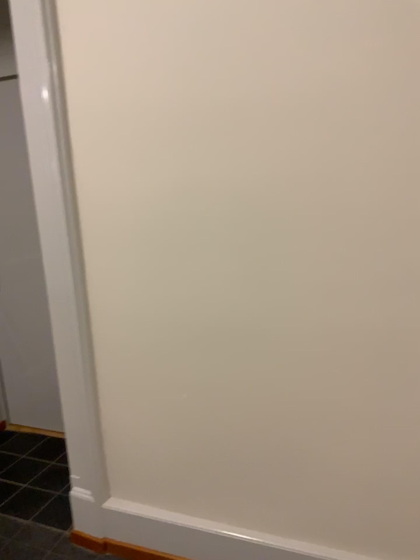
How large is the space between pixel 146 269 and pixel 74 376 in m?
0.51

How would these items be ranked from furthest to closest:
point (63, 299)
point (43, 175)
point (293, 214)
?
1. point (63, 299)
2. point (43, 175)
3. point (293, 214)

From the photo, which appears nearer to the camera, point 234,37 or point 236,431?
point 234,37

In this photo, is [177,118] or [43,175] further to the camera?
[43,175]

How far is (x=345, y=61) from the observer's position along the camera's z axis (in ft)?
3.98

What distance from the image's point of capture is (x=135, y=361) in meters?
1.65

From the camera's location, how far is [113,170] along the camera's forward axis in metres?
1.53

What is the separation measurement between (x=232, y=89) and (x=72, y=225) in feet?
2.34

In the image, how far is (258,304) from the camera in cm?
144

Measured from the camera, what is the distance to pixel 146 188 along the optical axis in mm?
1500

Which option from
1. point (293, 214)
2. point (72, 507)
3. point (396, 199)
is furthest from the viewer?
point (72, 507)

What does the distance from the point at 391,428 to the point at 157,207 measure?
3.21ft

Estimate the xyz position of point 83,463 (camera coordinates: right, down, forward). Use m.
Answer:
(-0.49, 0.74, 1.81)

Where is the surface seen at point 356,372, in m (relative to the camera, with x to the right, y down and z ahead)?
(0.44, 0.29, 1.37)

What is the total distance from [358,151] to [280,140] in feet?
0.72

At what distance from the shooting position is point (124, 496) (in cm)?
183

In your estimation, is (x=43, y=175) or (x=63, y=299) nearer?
(x=43, y=175)

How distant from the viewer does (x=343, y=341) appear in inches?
53.8

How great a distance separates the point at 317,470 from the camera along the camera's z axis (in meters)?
1.48

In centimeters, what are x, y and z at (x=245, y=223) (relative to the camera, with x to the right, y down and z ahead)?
(11, -15, 140)

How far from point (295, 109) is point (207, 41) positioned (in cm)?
32

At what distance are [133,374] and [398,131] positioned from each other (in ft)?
3.79

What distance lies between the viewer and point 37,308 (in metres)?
2.64
